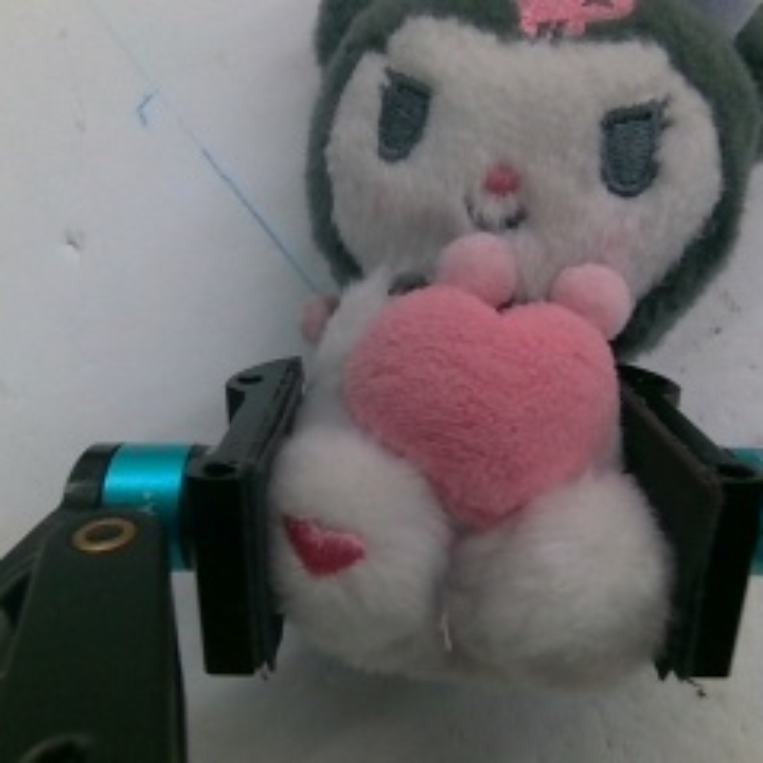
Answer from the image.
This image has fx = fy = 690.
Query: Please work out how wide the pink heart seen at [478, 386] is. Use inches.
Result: 1.0 in
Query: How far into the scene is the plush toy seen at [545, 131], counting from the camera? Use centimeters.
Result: 8.6 cm
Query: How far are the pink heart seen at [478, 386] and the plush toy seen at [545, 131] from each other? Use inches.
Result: 1.6 in
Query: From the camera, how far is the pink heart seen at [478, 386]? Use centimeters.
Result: 6.5 cm
